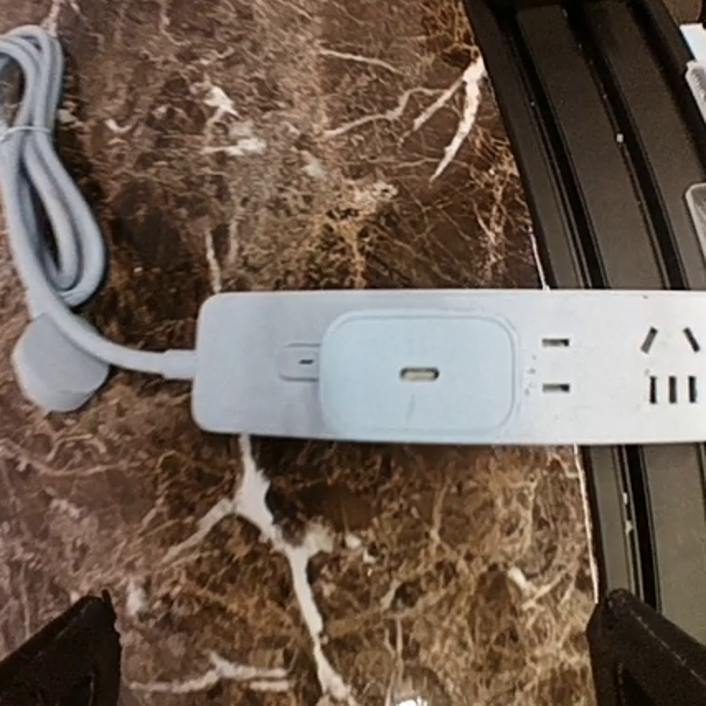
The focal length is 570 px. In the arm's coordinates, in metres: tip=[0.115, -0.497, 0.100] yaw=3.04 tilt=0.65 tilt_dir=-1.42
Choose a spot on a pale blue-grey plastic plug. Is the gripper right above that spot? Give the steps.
Pale blue-grey plastic plug: at (56, 373)
Going straight down, the gripper lands at: (411, 552)
Gap right in the image ≈ -0.120 m
Gap up in the image ≈ 0.060 m
Image right, in the arm's axes = (cos(yaw), sin(yaw)) = (cos(3.04), sin(3.04)) = (-0.995, 0.101)
Image up, in the arm's axes = (-sin(yaw), cos(yaw)) = (-0.101, -0.995)
Move = gap right · image right + gap up · image up = -0.120 · (-0.995, 0.101) + 0.060 · (-0.101, -0.995) = (0.113, -0.072) m
Target = tip + move = (0.115, -0.497) + (0.113, -0.072) = (0.228, -0.569) m
Length of the move = √(0.113² + (-0.072)²) = 0.134 m
Lined up (within 0.02 m)? 0.134 ≥ 0.02, so no
